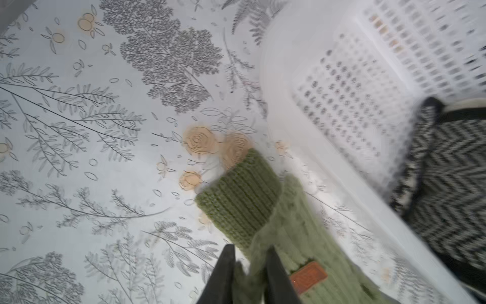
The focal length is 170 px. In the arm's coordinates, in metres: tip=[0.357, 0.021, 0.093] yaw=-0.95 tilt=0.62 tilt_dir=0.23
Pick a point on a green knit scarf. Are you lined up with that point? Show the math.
Green knit scarf: at (245, 220)
Going straight down, the gripper lands at: (225, 214)
Gap right in the picture ≈ 0.020 m
Gap up in the picture ≈ -0.007 m
Picture right, in the arm's axes = (cos(yaw), sin(yaw)) = (cos(-0.95), sin(-0.95)) = (0.582, -0.813)
Picture up, in the arm's axes = (-sin(yaw), cos(yaw)) = (0.813, 0.582)
Move = gap right * picture right + gap up * picture up = 0.020 * (0.582, -0.813) + (-0.007) * (0.813, 0.582) = (0.006, -0.020) m
Target = tip + move = (0.357, 0.021) + (0.006, -0.020) = (0.363, 0.001) m
Length of the move = sqrt(0.006^2 + (-0.020)^2) = 0.021 m
Lined up (within 0.02 m)? 0.021 >= 0.02, so no
